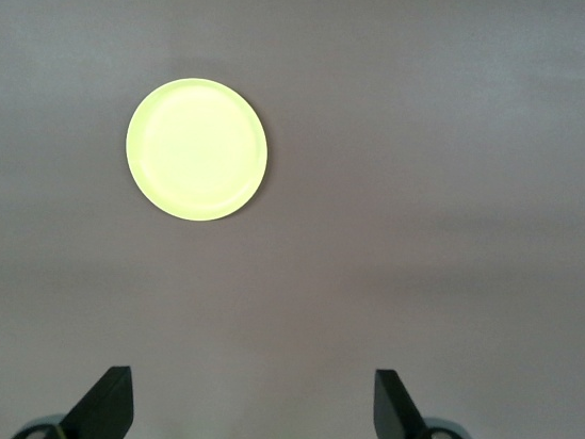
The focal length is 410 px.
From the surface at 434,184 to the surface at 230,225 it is 0.29 metres.
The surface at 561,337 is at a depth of 0.64 metres.
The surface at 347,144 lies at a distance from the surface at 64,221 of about 0.41 metres.
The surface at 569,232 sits 0.60 metres from the camera.
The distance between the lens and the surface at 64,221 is 0.58 metres.
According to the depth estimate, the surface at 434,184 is 0.58 metres from the camera.
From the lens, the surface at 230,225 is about 0.59 metres away.
